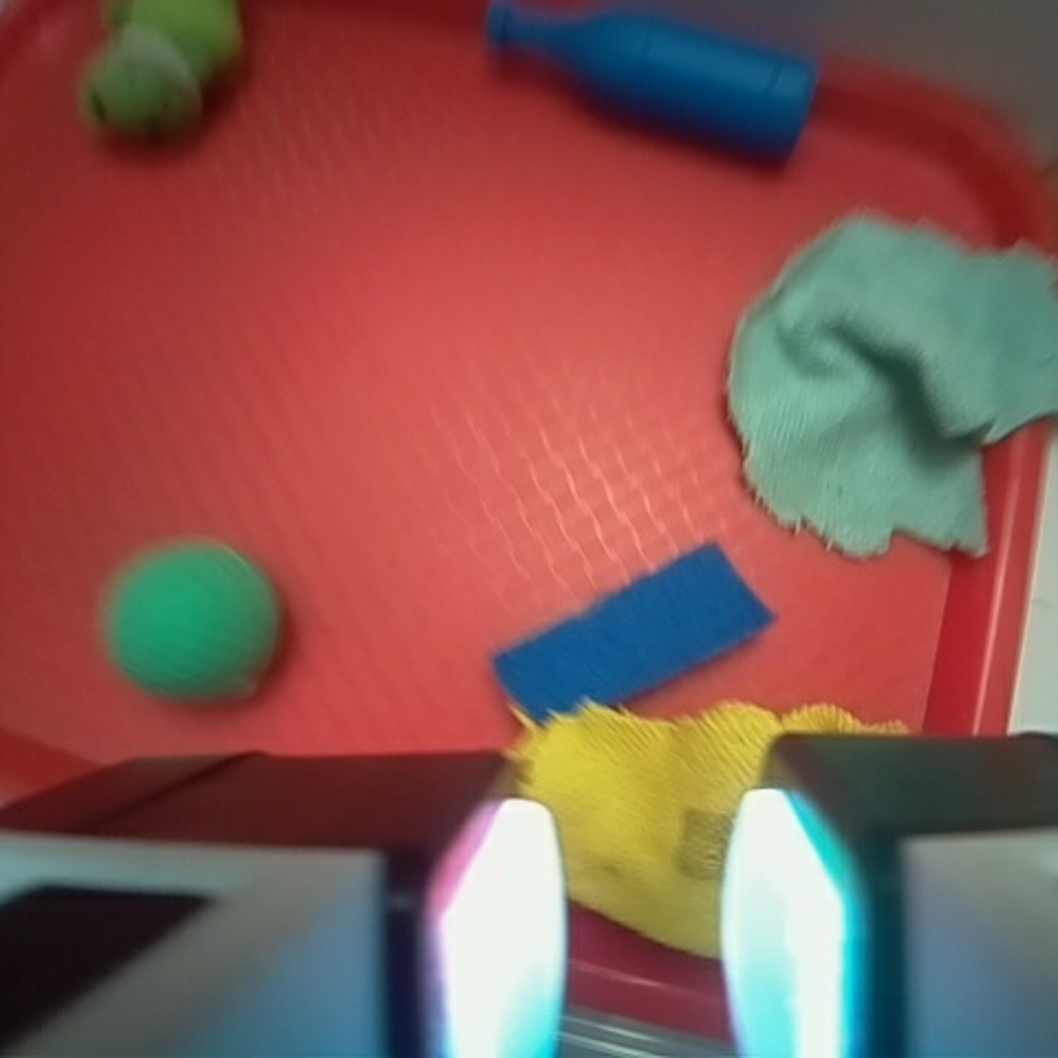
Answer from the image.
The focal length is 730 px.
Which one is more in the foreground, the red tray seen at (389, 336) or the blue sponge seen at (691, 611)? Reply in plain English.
That's the blue sponge.
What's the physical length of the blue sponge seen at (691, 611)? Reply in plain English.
6.6 cm, roughly.
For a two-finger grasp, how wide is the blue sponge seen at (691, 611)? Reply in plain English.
Approximately 2.6 cm.
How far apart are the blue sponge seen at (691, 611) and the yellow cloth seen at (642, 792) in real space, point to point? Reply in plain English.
Close to 4.7 cm.
